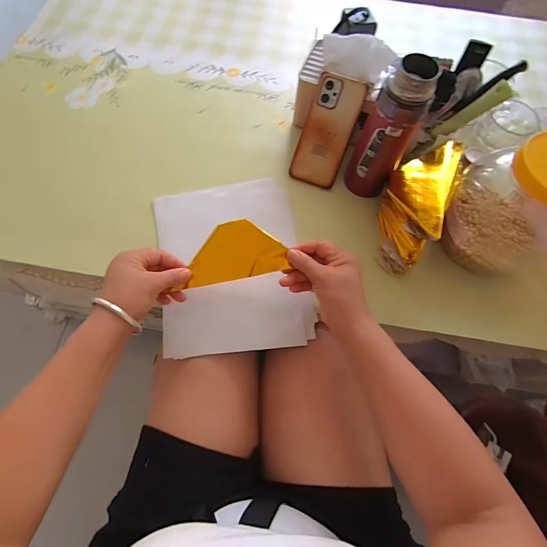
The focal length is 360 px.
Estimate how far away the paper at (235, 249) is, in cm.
46.5
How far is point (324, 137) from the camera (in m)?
0.549
